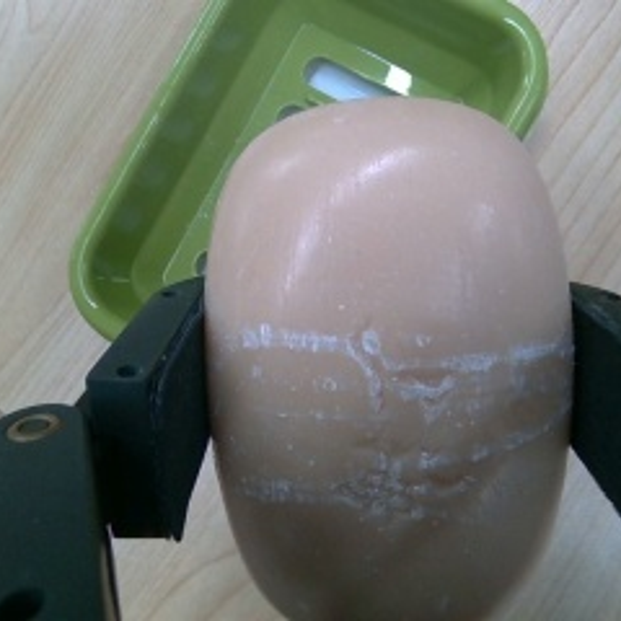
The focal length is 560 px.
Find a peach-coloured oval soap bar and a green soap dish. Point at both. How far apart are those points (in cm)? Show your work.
Peach-coloured oval soap bar: pixel (389, 291), depth ≈ 6.7 cm
Green soap dish: pixel (278, 58), depth ≈ 17.6 cm
Offset in the image plane ≈ 8.0 cm
Depth offset = 17.6 − 6.7 = 10.9 cm
Total distance = √(offset in the image plane² + depth offset²) = √(8.0² + 10.9²) = 13.5 cm
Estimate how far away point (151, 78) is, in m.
0.19
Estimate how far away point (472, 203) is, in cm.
7.1
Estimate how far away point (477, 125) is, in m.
0.08
